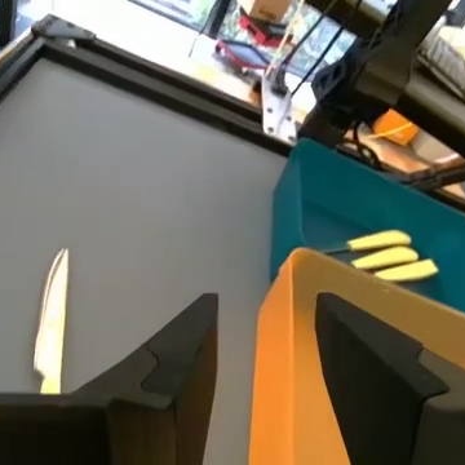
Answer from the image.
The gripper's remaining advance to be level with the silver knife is fourteen centimetres.
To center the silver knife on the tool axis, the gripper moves thirteen centimetres to the left and nine centimetres down.
